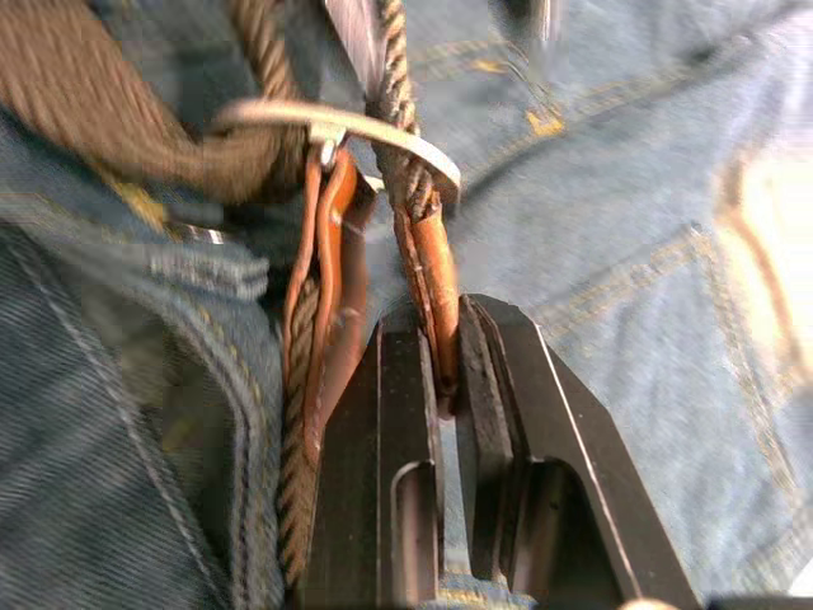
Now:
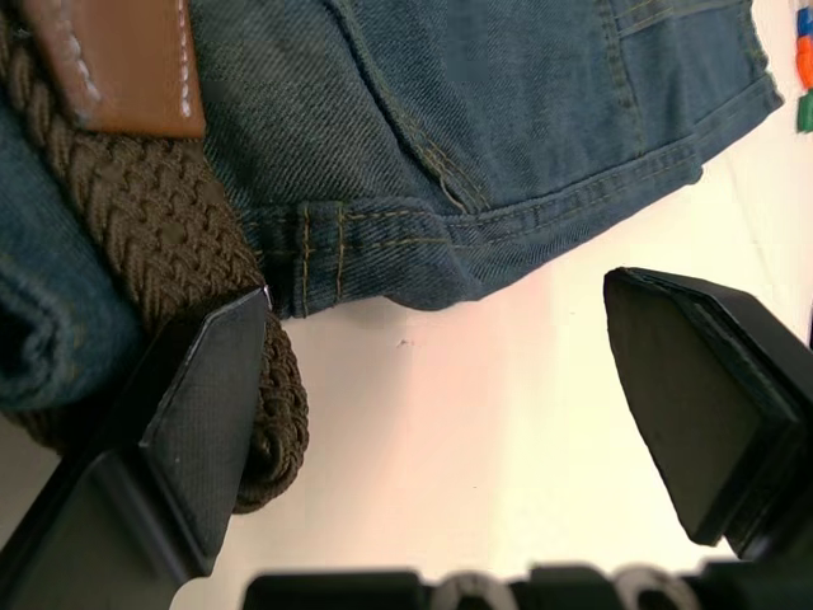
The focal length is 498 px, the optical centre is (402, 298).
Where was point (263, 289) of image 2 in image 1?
on the gripper
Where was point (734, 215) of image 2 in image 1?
out of view
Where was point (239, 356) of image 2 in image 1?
on the gripper
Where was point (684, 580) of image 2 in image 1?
on the gripper
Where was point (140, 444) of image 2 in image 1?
on the gripper
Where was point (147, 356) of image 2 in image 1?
on the gripper
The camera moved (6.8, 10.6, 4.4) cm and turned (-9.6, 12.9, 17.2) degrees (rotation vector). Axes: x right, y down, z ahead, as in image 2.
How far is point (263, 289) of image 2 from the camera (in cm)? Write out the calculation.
Match in image 1: it moves with the camera, so can't triangulate
Depth ≈ 9.2 cm
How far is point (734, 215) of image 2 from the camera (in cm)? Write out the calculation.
Match in image 1: out of view, so can't triangulate
Depth ≈ 34.8 cm
